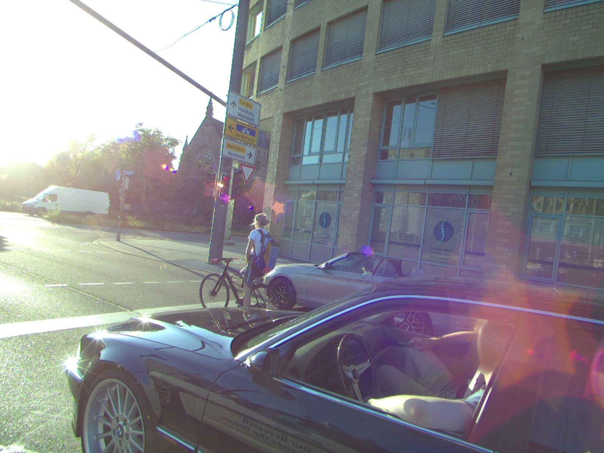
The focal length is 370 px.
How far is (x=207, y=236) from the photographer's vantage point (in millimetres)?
35290

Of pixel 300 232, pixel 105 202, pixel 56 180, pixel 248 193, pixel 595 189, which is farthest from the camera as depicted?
pixel 56 180

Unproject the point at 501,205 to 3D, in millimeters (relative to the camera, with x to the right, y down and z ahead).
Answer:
(5922, -594, 11048)

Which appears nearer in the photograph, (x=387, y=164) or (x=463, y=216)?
(x=463, y=216)

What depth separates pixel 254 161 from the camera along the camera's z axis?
1416 centimetres

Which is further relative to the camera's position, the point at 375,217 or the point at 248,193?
the point at 248,193

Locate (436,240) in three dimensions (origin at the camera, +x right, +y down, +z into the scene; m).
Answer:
(4.72, 0.47, 12.97)

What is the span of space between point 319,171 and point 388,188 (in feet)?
12.7

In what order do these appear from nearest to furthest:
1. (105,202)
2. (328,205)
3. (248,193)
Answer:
(328,205) < (105,202) < (248,193)

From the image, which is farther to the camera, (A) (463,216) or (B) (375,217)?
(B) (375,217)

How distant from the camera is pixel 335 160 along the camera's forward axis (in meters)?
19.9

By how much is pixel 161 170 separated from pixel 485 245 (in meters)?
47.9

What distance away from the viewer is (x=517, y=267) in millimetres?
10719

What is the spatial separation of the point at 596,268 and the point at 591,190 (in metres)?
2.08

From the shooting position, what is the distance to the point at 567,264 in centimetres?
1059

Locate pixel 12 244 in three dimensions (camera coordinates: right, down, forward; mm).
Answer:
(-9647, 563, 12484)

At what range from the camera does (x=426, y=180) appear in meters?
13.1

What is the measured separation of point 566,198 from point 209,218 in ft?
210

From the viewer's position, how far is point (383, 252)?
14405 millimetres

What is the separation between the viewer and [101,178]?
71.5 meters

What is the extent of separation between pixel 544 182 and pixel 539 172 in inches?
16.8

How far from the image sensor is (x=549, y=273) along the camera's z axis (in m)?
10.9

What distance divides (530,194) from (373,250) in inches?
220
